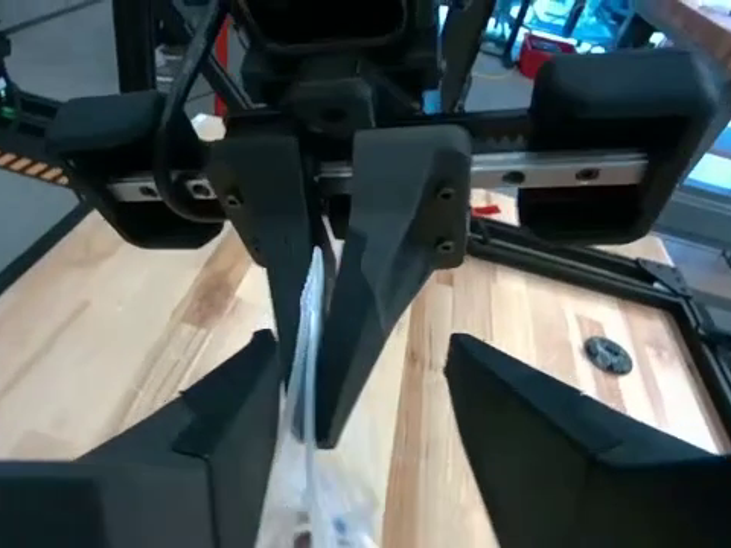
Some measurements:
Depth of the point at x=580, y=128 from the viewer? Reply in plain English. The camera is 0.131 m from the point at x=580, y=128.
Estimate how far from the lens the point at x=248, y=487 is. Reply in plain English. The depth is 0.078 m.
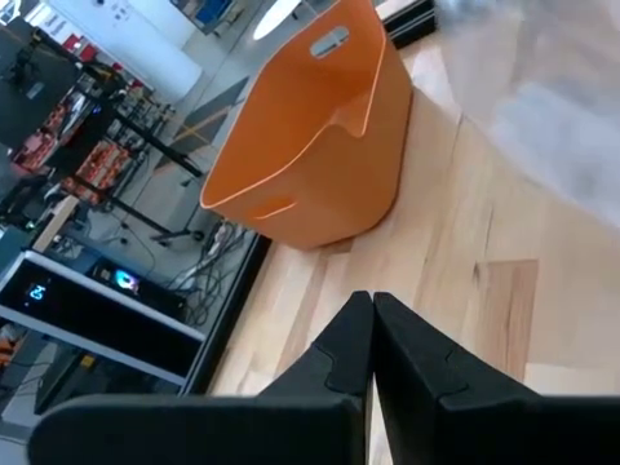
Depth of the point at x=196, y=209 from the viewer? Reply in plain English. The camera is 2.971 m from the point at x=196, y=209.
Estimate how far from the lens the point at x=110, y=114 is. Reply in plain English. The depth is 2.678 m.
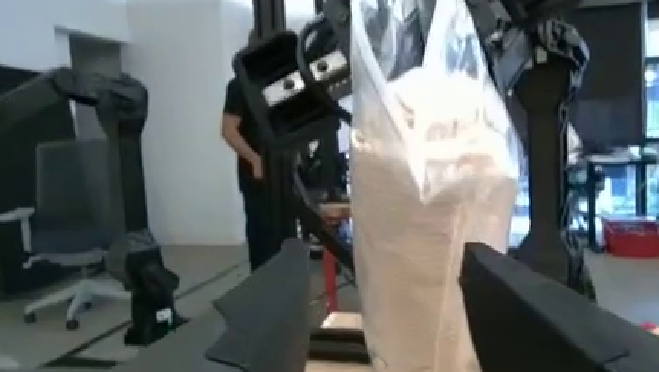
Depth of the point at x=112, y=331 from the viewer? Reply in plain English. The camera is 3.115 m from the point at x=112, y=331.
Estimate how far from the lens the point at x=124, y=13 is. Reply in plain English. The depth is 5.006 m.
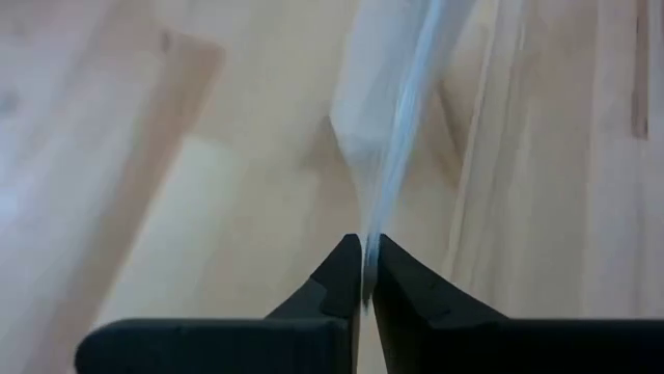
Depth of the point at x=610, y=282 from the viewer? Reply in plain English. The camera is 0.222 m from the point at x=610, y=282.
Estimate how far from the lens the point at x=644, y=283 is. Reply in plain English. The depth is 0.224 m.
